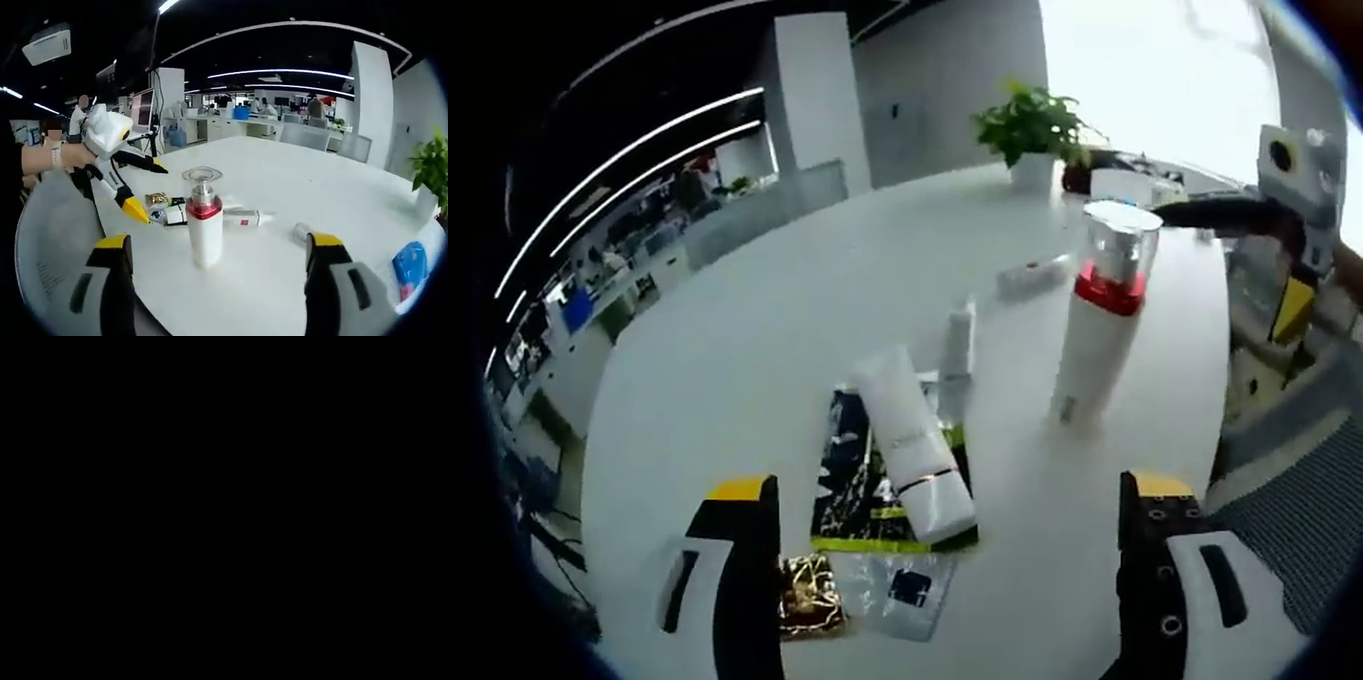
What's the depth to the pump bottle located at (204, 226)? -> 17.0 cm
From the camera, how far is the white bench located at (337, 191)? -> 41.8 cm
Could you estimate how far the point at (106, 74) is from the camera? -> 104.9 cm
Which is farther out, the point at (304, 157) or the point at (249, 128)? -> the point at (249, 128)
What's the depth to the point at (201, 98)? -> 501.4 cm
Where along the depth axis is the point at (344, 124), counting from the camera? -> 368.6 cm
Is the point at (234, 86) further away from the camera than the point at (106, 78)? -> yes
